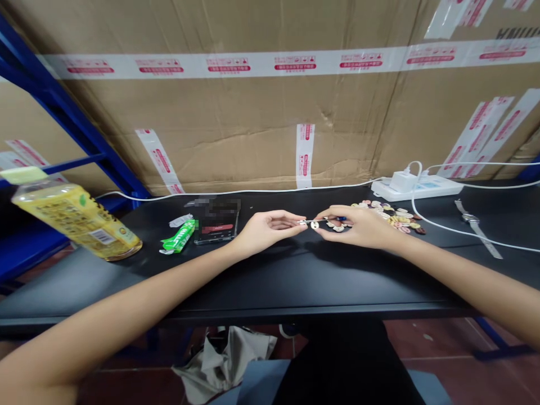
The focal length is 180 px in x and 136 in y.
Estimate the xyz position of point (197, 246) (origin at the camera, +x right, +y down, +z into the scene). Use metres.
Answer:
(-0.136, 0.112, 0.360)

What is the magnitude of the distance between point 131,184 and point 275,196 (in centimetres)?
40.7

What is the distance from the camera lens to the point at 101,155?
19.02 inches

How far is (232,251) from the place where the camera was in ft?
0.87

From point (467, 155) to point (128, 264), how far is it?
0.85m

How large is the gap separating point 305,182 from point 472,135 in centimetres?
44.3

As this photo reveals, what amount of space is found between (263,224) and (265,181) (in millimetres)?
279

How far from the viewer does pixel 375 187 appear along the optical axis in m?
0.46

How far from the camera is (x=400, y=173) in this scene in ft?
1.27

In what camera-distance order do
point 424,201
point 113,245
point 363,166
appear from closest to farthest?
point 113,245
point 424,201
point 363,166

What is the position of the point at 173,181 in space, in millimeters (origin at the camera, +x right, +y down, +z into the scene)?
(-280, -83, 563)

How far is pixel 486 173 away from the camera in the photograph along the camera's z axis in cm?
46.6

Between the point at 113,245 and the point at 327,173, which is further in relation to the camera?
the point at 327,173

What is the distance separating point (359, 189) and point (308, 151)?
217 millimetres

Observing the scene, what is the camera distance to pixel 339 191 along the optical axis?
0.52 meters

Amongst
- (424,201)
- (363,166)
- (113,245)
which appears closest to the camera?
(113,245)

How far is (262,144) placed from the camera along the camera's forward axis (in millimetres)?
472

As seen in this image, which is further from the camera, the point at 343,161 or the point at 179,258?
the point at 343,161

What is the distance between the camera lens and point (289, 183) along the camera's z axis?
52.7 centimetres

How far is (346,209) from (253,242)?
0.15 metres

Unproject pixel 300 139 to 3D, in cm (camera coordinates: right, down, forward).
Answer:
(8.1, -21.6, 45.4)

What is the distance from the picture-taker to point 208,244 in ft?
1.19

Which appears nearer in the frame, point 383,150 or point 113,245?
point 113,245
